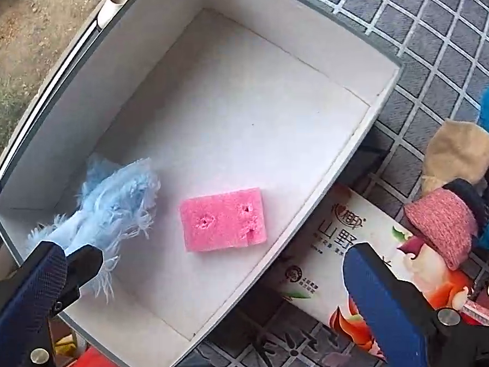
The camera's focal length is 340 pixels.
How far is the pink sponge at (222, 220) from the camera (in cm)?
28.5
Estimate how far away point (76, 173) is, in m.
0.333
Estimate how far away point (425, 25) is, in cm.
27.7
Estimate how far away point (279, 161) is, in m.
0.289
